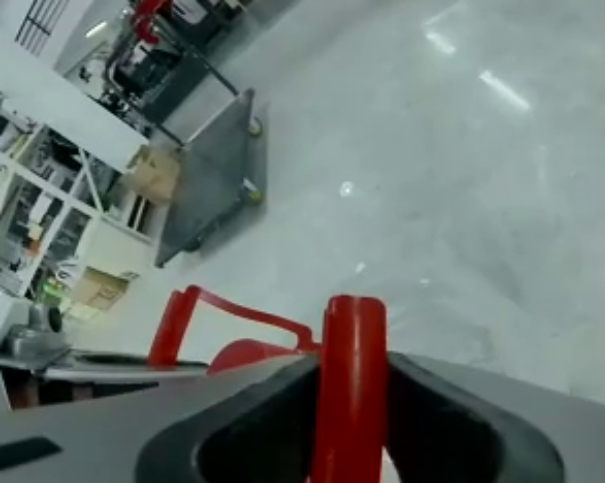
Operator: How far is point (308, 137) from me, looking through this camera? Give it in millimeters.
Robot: 1301 mm
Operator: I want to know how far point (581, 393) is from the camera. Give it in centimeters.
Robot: 37.1 cm
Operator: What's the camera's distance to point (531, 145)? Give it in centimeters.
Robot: 59.3 cm
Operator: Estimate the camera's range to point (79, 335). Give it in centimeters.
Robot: 264.0 cm
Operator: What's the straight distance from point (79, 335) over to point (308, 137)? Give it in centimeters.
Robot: 282.1 cm
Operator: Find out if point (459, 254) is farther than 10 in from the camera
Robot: Yes
